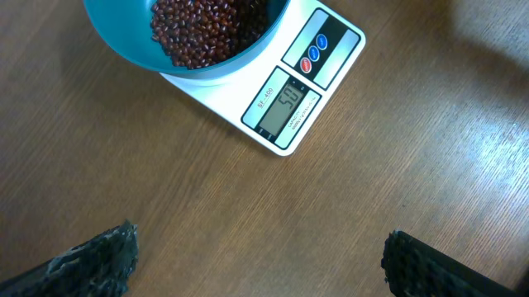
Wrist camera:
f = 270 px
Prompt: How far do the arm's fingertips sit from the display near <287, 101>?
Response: 7.7 inches

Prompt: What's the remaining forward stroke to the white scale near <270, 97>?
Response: 7.7 inches

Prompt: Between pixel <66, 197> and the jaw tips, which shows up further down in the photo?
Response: the jaw tips

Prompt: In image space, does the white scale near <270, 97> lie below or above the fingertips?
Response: above

